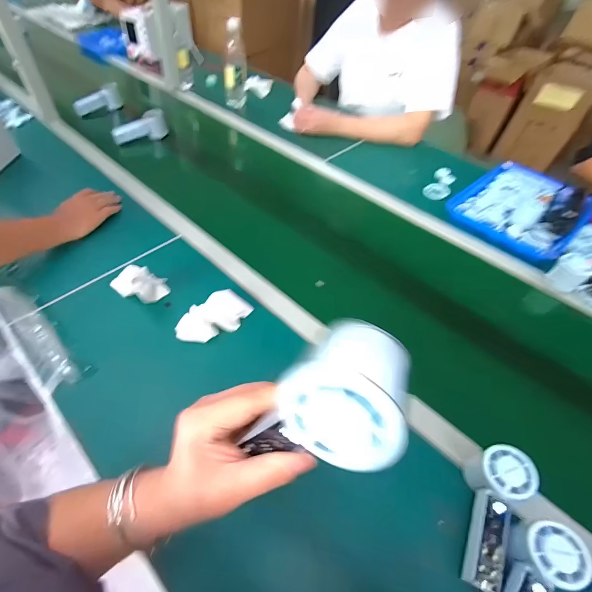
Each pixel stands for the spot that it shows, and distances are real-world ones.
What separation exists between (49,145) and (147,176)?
26.8 cm

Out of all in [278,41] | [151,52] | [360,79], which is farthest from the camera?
[278,41]

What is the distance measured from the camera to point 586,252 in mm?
739

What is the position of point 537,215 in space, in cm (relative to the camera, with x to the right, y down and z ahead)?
(54.6, -18.0, 80.0)

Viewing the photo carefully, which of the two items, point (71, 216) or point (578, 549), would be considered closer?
point (578, 549)

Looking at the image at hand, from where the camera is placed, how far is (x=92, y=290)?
1.878 ft

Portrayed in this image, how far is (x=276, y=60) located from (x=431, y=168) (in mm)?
1890

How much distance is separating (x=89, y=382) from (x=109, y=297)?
0.548 feet

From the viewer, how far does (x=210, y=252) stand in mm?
668

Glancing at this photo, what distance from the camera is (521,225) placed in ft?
2.614

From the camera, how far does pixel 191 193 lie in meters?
1.144

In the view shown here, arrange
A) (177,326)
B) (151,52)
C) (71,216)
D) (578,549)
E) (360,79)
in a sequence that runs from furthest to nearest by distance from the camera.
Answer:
(151,52), (360,79), (71,216), (177,326), (578,549)

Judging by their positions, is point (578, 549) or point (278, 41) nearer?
point (578, 549)

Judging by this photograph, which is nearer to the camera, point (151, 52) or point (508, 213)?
point (508, 213)

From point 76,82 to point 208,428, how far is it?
245.7 centimetres

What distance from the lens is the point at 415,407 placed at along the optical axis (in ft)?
1.645

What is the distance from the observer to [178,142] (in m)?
1.388

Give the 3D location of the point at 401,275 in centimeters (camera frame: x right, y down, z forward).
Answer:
(20.3, -3.8, 66.0)

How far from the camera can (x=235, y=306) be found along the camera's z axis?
55.9 cm

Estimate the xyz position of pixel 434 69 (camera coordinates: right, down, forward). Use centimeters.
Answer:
(38.9, -64.4, 99.6)

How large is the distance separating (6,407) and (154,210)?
52.2cm

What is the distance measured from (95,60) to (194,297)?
161.3cm

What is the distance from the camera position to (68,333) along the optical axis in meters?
0.498
